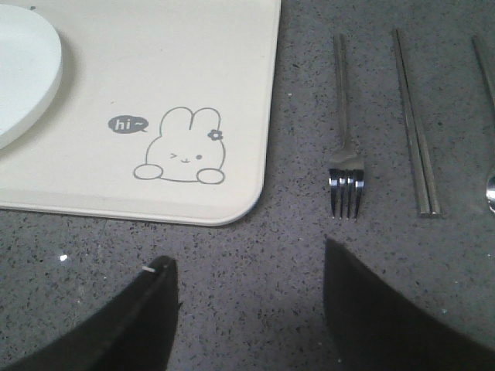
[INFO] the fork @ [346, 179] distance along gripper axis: 15.5 centimeters
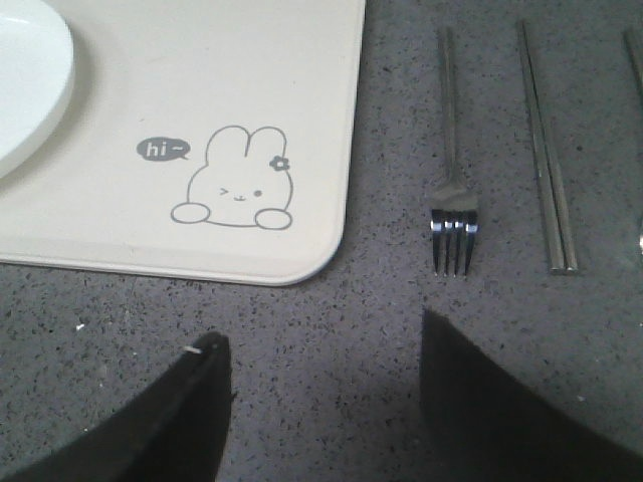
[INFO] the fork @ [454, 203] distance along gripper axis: 16.4 centimeters
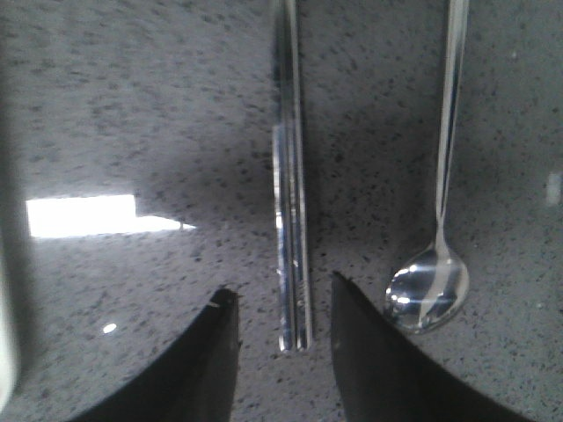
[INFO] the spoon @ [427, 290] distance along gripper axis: 7.2 centimeters
